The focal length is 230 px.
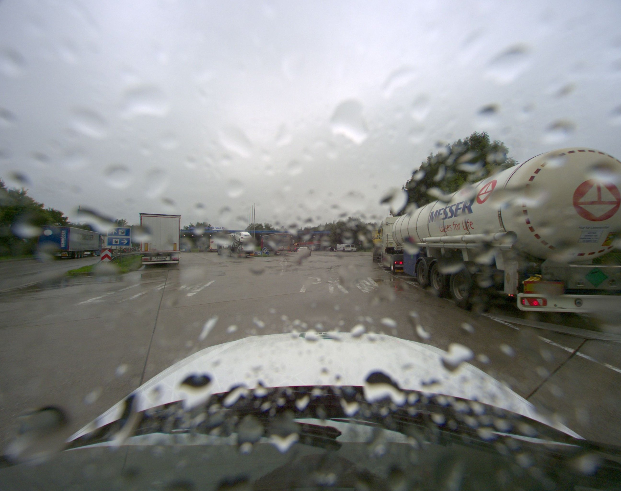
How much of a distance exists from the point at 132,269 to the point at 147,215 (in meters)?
4.03

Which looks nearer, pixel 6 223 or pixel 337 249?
pixel 6 223

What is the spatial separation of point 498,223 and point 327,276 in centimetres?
758

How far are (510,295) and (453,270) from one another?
2.06 meters

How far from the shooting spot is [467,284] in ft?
17.1

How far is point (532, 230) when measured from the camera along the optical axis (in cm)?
413

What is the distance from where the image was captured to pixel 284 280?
10179 mm

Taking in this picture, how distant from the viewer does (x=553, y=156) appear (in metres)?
4.06

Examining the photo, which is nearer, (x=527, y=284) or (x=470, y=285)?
(x=527, y=284)

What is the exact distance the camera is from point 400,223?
11987 millimetres

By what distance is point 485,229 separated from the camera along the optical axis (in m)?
5.05

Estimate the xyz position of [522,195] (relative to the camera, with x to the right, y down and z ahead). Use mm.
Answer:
(3636, -847, 4067)

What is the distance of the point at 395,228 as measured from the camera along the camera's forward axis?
1257 centimetres

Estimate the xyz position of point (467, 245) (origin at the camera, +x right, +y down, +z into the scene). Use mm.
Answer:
(3705, 43, 5635)

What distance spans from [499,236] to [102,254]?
20.8 metres

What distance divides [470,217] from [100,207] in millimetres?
20285

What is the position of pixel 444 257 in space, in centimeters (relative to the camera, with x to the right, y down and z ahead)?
(416, 44, 748)

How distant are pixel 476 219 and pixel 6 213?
4611 cm

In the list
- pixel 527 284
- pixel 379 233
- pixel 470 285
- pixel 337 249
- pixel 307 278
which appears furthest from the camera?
pixel 337 249

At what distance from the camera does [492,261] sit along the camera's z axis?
161 inches

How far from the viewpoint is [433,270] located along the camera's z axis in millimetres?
7266

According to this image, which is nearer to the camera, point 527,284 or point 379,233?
point 527,284

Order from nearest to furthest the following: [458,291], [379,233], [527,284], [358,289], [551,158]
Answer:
[527,284] < [551,158] < [458,291] < [358,289] < [379,233]
